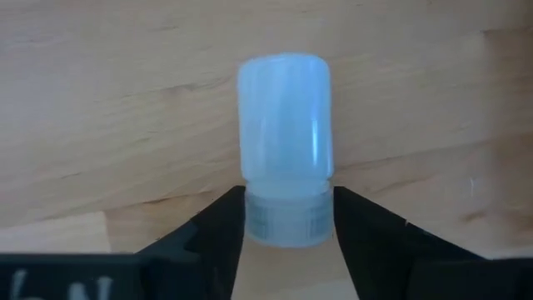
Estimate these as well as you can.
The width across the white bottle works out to 3.5 cm.
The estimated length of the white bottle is 6.9 cm.
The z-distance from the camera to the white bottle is 9.4 cm.
